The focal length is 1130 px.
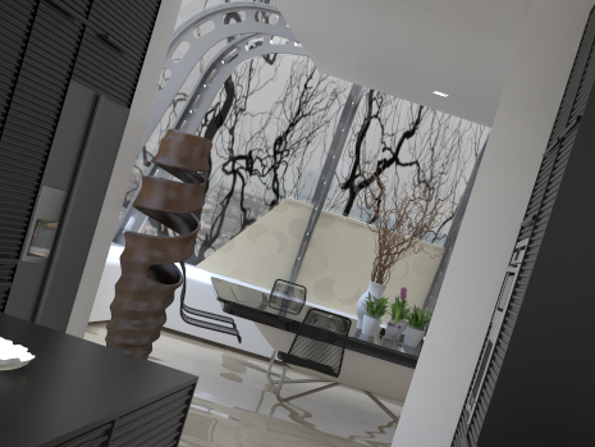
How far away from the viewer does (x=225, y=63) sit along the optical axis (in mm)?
11857

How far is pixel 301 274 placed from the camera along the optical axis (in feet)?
41.1

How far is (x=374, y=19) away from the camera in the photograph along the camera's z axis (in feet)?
25.2

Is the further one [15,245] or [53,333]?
[15,245]

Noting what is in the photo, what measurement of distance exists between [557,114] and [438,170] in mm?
6808

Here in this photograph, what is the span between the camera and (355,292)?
41.3 ft

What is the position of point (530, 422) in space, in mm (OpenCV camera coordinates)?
(838, 713, 4048)

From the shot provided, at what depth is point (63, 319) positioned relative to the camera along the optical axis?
6.63 meters

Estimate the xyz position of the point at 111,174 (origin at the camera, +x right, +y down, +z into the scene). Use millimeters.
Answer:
(-1108, -287, 6814)

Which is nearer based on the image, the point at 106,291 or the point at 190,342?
the point at 106,291

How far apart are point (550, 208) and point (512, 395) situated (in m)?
0.74

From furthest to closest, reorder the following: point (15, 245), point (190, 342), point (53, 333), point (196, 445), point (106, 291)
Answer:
point (190, 342) > point (106, 291) > point (196, 445) > point (15, 245) > point (53, 333)

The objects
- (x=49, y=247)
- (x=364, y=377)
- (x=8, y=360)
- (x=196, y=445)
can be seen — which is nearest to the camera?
(x=8, y=360)

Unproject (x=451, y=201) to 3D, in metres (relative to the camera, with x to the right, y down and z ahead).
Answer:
(1.66, -0.23, 12.37)

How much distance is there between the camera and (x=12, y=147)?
532 cm

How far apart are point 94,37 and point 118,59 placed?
435 millimetres

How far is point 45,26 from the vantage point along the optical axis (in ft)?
17.4

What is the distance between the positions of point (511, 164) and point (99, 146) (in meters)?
2.33

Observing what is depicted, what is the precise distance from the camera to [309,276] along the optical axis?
12533 mm

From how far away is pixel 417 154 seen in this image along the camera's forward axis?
12.2m

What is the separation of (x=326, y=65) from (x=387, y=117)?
1.94 m

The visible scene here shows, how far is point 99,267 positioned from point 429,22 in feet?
8.44
